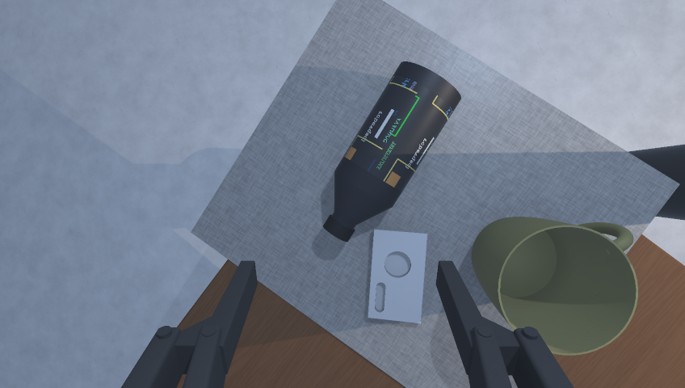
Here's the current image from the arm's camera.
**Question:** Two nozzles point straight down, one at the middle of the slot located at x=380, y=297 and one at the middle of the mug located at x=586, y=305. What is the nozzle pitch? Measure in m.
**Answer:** 0.143 metres

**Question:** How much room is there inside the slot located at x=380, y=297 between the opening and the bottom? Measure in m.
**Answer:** 0.008 metres

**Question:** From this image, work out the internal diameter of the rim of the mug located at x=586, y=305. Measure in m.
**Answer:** 0.092 metres

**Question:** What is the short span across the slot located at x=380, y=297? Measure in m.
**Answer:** 0.010 metres

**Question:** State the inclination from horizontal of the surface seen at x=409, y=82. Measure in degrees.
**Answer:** 25°

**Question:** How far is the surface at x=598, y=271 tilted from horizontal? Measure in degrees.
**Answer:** 89°

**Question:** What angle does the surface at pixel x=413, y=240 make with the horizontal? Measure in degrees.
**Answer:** 0°

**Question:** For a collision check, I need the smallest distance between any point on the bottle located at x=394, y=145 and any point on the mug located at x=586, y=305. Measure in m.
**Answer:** 0.088 metres

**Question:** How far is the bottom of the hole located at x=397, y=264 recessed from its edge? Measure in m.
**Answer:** 0.008 metres

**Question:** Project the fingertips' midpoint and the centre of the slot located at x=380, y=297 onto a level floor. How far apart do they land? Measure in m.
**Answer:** 0.081 metres

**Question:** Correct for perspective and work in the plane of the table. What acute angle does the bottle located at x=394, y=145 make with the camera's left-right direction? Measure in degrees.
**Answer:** 58°

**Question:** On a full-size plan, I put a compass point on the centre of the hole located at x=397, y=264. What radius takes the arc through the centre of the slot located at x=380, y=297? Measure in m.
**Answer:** 0.040 metres

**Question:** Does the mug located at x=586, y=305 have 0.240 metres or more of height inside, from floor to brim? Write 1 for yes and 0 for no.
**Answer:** 0

